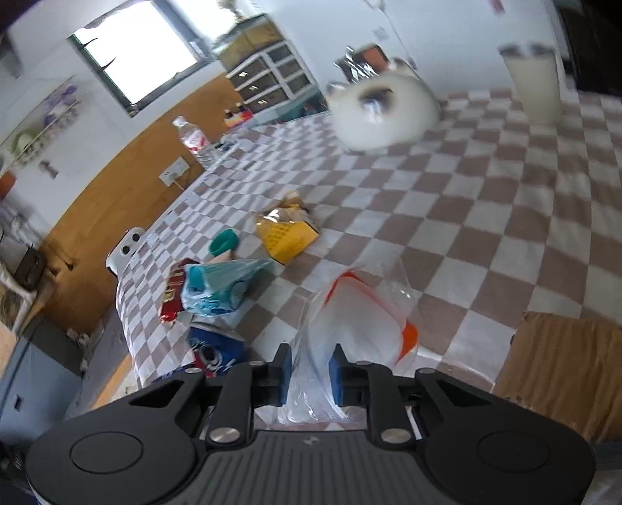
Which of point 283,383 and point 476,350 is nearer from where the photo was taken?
point 283,383

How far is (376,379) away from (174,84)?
182.4 cm

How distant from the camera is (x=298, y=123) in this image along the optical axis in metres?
0.697

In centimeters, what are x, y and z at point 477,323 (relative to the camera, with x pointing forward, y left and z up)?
(16.5, -10.8, -2.6)

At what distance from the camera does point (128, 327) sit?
1.519ft

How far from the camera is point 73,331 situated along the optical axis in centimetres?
116.0

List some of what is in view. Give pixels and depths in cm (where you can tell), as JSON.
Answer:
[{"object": "red packet", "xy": [174, 291], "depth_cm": 34.6}, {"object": "bluish plastic bag", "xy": [218, 287], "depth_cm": 27.1}, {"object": "blue packet", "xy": [214, 354], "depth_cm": 21.6}, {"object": "tall white cup", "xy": [535, 85]}, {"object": "paper bag", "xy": [560, 368]}, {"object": "yellow wrapper", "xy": [285, 237], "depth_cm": 30.0}]

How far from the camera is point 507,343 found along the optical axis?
145 mm

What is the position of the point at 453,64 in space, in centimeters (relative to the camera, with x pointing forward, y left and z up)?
(70.9, -50.5, 77.2)

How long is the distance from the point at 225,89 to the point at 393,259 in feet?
5.641

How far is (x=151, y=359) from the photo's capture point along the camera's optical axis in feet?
1.121

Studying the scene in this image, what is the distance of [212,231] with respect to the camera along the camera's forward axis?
502 mm

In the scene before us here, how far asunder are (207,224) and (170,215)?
0.233 m

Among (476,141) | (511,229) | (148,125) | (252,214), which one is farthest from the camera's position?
(148,125)

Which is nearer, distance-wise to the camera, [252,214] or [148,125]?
[252,214]

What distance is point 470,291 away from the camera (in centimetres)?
18.2

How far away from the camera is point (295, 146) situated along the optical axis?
0.583 meters

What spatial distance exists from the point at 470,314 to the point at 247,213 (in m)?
0.385
